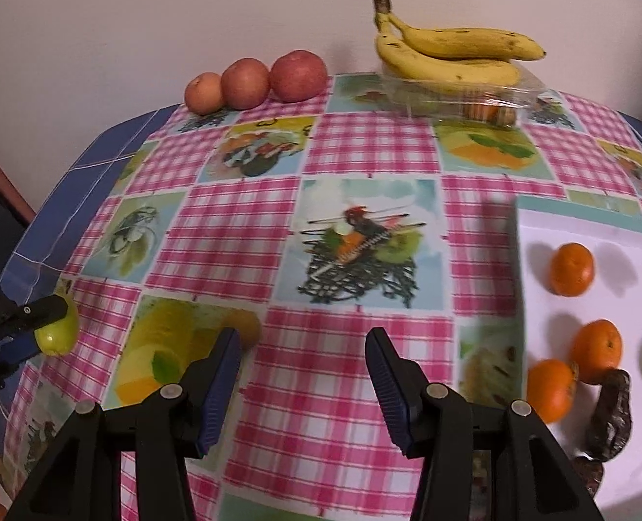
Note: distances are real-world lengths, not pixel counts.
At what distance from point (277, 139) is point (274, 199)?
9.4 cm

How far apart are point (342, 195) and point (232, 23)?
1.199 feet

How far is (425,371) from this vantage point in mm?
157

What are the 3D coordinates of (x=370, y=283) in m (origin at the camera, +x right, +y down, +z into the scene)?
(0.033, 0.015, 0.195)

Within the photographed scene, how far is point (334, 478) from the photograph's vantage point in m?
0.131

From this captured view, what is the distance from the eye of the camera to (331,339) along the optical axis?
0.179 m

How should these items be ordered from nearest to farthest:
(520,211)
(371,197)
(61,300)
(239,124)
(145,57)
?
(61,300)
(520,211)
(371,197)
(239,124)
(145,57)

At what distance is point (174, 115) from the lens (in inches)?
17.34

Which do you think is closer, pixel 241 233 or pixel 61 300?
pixel 61 300

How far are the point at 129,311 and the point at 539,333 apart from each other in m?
0.309

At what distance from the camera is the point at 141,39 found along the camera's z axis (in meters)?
0.358

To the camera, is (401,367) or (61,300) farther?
(61,300)

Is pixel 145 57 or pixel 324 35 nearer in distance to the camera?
pixel 324 35

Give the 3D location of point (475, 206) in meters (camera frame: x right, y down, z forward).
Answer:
(0.121, -0.041, 0.210)

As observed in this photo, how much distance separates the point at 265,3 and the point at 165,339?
45.4cm

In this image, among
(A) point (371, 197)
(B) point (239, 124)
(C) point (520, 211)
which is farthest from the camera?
(B) point (239, 124)

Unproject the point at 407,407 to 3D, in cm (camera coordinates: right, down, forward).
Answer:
(2.3, 3.9, 7.0)

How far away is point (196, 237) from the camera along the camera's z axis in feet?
0.816

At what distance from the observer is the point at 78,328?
0.159m

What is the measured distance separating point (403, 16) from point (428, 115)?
0.591ft

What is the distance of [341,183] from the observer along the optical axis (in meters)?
0.247

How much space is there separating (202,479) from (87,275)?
24.6 centimetres

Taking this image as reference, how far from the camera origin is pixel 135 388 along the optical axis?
176mm
